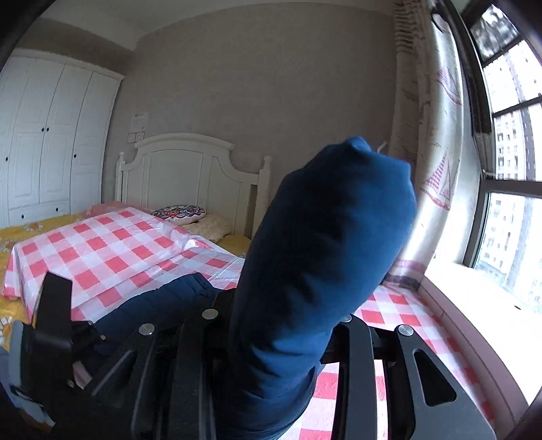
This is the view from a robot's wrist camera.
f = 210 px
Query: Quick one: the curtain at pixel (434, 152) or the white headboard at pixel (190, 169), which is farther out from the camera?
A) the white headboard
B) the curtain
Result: A
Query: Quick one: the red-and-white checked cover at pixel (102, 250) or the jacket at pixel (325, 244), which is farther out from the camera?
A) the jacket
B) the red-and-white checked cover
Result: B
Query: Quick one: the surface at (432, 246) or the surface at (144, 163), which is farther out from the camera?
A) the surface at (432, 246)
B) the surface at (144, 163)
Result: B
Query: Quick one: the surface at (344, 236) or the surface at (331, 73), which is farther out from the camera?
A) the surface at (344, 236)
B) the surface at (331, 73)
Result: B
